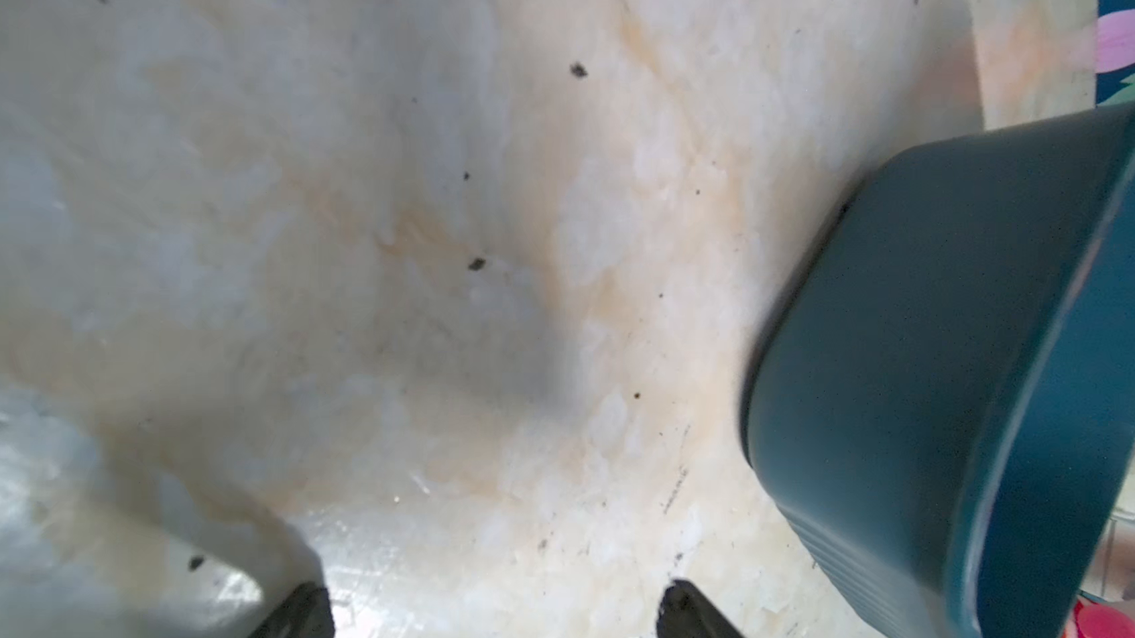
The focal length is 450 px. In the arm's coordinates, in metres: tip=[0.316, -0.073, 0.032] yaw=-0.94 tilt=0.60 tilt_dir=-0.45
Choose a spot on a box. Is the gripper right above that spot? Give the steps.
Box: at (960, 361)
Going straight down, the gripper lands at: (459, 544)
Offset right in the picture ≈ 0.114 m
Offset up in the picture ≈ 0.042 m
Picture right, in the arm's axes = (cos(yaw), sin(yaw)) = (cos(-0.94), sin(-0.94)) = (0.590, -0.808)
Picture up, in the arm's axes = (-sin(yaw), cos(yaw)) = (0.808, 0.590)
Move = offset right · picture right + offset up · picture up = 0.114 · (0.590, -0.808) + 0.042 · (0.808, 0.590) = (0.101, -0.067) m
Goal = tip + move = (0.316, -0.073) + (0.101, -0.067) = (0.417, -0.140) m
Length of the move = √(0.101² + (-0.067)²) = 0.121 m
Lined up (within 0.02 m)? 0.121 ≥ 0.02, so no
